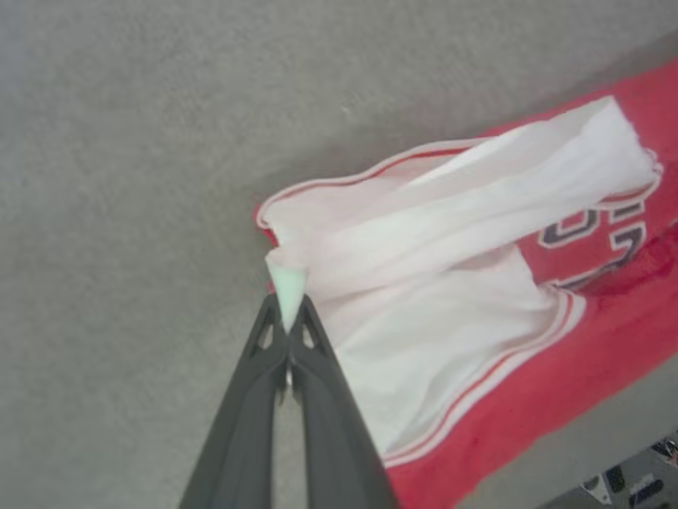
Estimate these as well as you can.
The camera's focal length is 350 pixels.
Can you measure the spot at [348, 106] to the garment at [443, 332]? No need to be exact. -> 5 inches
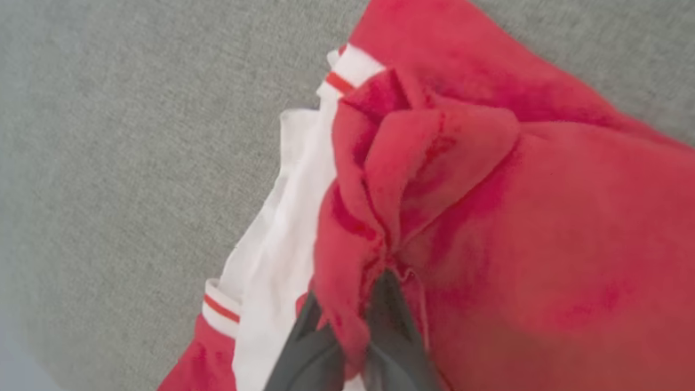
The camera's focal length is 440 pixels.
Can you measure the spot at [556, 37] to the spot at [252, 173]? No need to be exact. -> 4 inches
